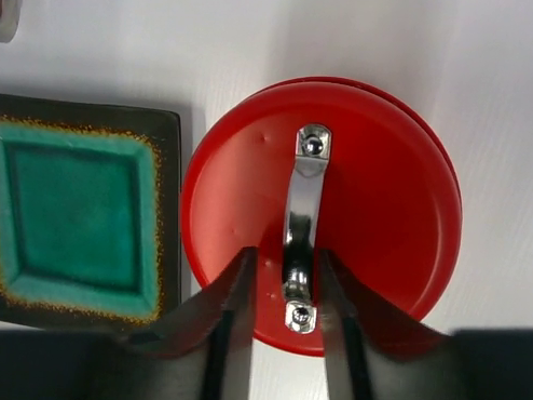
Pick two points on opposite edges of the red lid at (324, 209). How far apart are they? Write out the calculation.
Real size ≈ 10.3 cm
Opposite edges: (189, 259), (450, 164)
Apparent size = √((450 − 189)² + (259 − 164)²) = 278 px
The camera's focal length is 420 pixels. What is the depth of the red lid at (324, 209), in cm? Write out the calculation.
Depth = focal length × real size / apparent size = 420 × 10.3 / 278 = 15.6 cm
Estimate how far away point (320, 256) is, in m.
0.13
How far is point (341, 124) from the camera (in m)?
0.14
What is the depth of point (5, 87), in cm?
34.6
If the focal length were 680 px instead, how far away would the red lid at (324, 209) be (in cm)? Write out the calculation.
Depth = focal length × real size / apparent size = 680 × 10.3 / 278 = 25.2 cm
